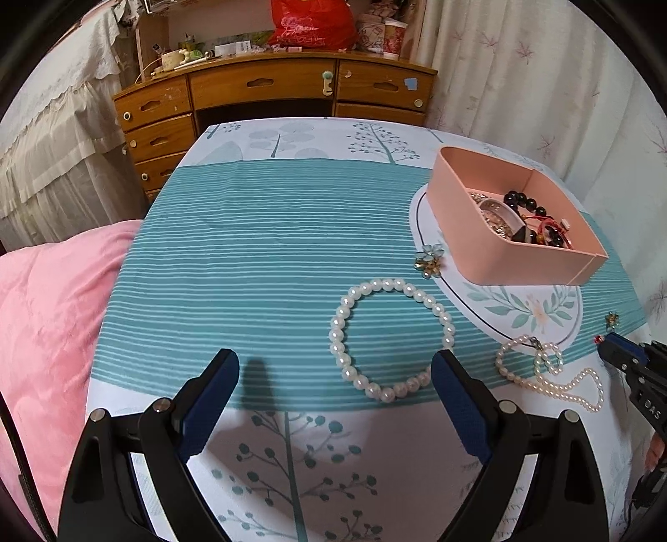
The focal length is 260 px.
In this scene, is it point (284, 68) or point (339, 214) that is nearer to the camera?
point (339, 214)

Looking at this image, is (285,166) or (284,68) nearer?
(285,166)

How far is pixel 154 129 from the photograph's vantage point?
652 millimetres

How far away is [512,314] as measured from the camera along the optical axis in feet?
0.494

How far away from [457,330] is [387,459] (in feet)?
0.284

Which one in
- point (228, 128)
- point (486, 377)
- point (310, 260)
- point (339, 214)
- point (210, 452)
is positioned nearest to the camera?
point (210, 452)

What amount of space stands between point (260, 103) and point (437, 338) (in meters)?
0.891

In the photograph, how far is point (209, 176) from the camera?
0.724ft

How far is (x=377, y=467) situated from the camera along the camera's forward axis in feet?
0.323

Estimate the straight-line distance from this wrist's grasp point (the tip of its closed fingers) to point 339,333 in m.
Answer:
0.010

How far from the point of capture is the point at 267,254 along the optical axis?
166mm

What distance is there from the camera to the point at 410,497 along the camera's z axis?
8.9 cm

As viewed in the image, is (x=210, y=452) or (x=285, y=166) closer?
(x=210, y=452)

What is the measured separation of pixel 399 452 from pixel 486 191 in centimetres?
26.6

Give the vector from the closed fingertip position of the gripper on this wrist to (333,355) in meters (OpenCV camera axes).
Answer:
(0.001, 0.003, 0.001)

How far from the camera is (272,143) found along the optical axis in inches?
10.26

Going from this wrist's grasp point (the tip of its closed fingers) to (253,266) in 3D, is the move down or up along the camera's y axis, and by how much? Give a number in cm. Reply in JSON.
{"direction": "up", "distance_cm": 4.6}

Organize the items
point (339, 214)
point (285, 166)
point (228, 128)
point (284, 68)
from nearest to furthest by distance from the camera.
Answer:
point (339, 214) < point (285, 166) < point (228, 128) < point (284, 68)

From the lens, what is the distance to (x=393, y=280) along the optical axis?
0.155m

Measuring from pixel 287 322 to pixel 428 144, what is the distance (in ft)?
0.993

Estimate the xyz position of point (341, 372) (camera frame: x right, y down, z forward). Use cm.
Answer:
(0.5, 4.6, 12.6)

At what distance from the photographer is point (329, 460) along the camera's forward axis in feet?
0.329

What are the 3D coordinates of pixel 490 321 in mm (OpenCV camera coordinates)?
(106, 26, 147)

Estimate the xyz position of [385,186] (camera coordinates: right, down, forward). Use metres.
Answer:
(0.050, -0.089, 0.221)

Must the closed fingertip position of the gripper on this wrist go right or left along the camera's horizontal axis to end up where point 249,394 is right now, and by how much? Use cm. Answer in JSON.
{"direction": "left", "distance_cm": 4.1}

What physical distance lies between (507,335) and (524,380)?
3.4 cm

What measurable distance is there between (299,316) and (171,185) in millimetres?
201
